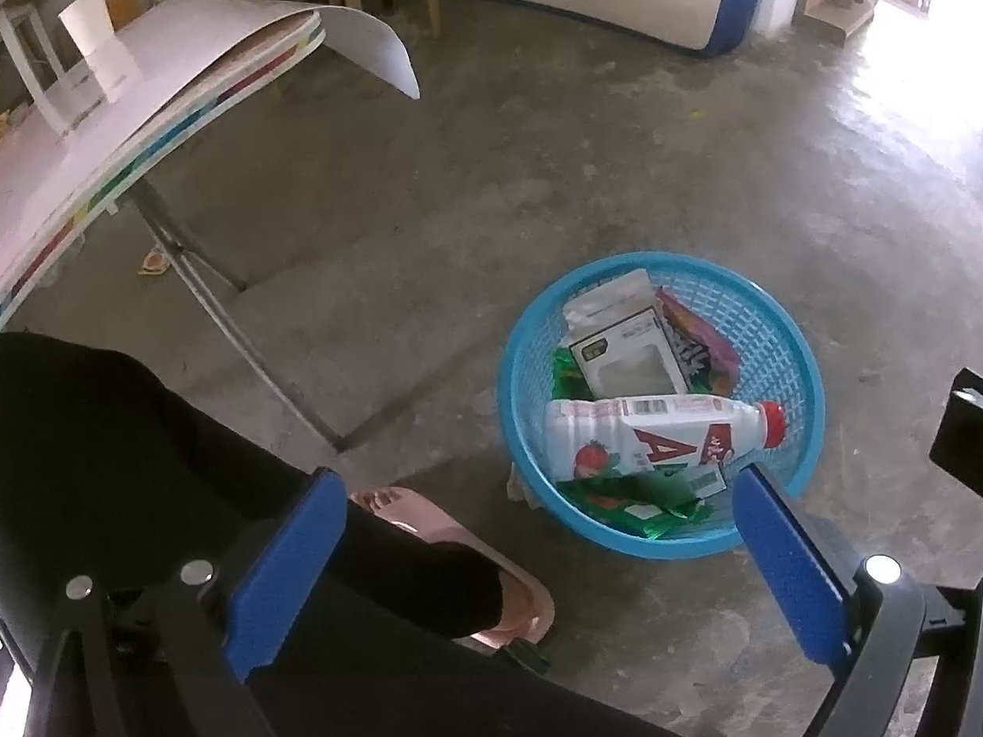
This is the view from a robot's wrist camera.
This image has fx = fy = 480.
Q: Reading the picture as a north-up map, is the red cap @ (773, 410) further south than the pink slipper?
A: No
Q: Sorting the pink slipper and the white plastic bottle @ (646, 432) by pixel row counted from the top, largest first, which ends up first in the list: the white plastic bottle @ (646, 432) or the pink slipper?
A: The pink slipper
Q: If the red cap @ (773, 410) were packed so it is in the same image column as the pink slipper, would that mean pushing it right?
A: No
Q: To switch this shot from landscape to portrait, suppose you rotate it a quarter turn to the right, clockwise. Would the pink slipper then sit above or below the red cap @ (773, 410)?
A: Above
